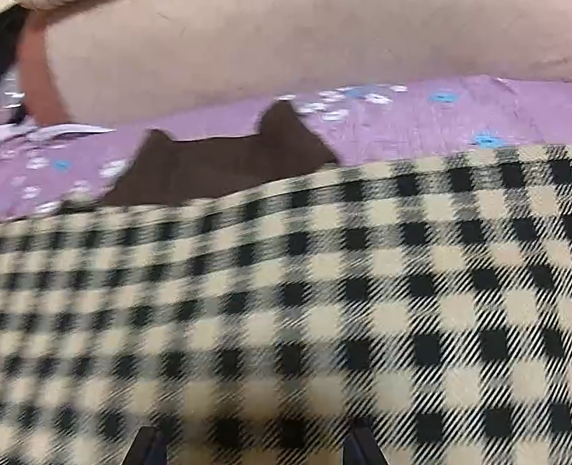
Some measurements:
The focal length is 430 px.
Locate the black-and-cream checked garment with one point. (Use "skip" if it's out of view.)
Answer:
[262, 298]
